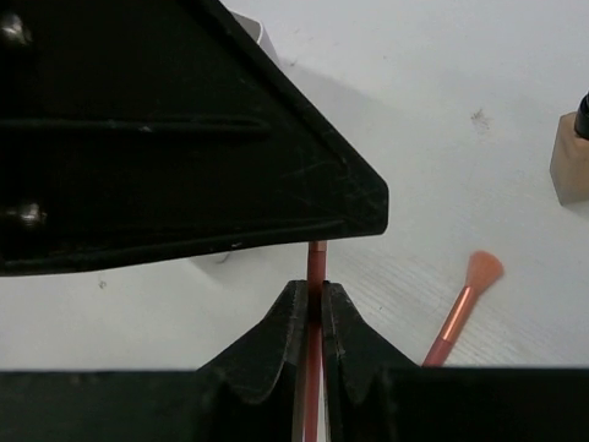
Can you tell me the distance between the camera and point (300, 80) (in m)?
0.461

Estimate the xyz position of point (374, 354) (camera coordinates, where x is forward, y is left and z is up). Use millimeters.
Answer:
(86, -14, -24)

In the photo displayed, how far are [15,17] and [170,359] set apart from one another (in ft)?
1.121

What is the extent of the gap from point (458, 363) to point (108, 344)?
28.3cm

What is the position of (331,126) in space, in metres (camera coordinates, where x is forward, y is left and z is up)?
(0.105, -0.008, 0.020)

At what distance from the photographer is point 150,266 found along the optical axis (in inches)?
16.92

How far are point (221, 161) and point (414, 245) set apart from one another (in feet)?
0.906

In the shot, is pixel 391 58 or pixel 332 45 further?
pixel 332 45

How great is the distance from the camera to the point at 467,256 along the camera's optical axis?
33.5 cm

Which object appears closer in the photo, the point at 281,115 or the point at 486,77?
the point at 281,115

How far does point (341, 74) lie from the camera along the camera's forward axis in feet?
1.469

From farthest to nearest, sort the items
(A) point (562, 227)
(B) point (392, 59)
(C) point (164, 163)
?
1. (B) point (392, 59)
2. (A) point (562, 227)
3. (C) point (164, 163)

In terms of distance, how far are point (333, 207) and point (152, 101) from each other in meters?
0.044

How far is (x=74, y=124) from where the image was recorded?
8.4 centimetres

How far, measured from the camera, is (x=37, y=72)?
0.271ft

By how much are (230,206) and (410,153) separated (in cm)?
30.9

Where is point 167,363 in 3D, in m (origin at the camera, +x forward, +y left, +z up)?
(0.384, 0.100, -0.112)

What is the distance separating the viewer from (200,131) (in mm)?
94

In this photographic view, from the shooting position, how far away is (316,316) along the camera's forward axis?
0.357ft

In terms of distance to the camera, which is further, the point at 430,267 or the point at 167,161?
the point at 430,267

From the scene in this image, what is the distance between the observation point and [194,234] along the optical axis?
98mm

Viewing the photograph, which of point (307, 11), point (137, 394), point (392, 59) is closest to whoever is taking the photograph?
point (137, 394)

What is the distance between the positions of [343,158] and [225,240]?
3.2 cm
